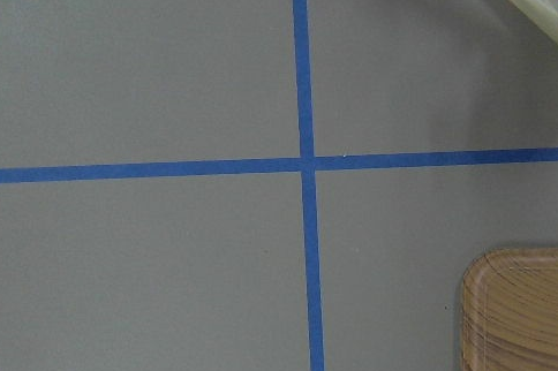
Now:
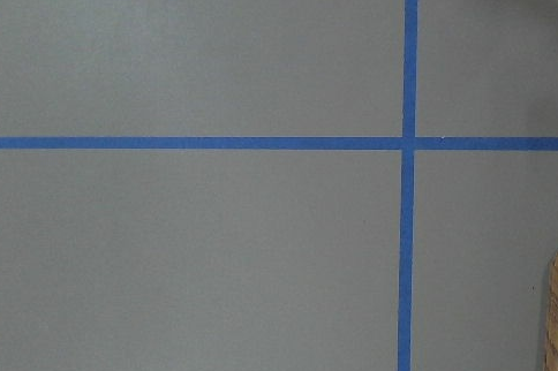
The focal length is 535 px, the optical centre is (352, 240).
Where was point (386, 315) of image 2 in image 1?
[297, 349]
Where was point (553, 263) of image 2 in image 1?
[464, 282]
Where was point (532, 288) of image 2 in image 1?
[444, 308]
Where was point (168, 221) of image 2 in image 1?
[35, 266]
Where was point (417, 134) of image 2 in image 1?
[317, 153]
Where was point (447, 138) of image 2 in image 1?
[349, 157]
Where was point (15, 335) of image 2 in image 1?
out of view
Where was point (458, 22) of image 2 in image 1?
[352, 29]
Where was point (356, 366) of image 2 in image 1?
out of view
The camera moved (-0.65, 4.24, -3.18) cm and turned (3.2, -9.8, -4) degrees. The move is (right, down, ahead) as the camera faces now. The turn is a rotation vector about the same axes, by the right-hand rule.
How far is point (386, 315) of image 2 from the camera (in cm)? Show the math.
In image 1: (297, 349)
Lens distortion: small
Corrected for the turn = (297, 349) rotated by (-3.2, 9.8, 4) degrees = (380, 379)
Parallax in y = 379 - 315 = 64 px
Pixels from centre = 379 - 240 = 139 px
Depth = (focal length * move down - pixels from centre * move ahead) / parallax = (535 * 4.24 - 139 * (-3.18)) / 64 = (2268.4 - (-442.02)) / 64 = 2710.42 / 64 = 42.4 cm
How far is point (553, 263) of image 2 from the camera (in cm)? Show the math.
In image 1: (464, 282)
Lens distortion: small
Corrected for the turn = (464, 282) rotated by (-3.2, 9.8, 4) degrees = (561, 327)
Parallax in y = 327 - 263 = 64 px
Pixels from centre = 327 - 240 = 87 px
Depth = (focal length * move down - pixels from centre * move ahead) / parallax = (535 * 4.24 - 87 * (-3.18)) / 64 = (2268.4 - (-276.66)) / 64 = 2545.06 / 64 = 39.8 cm
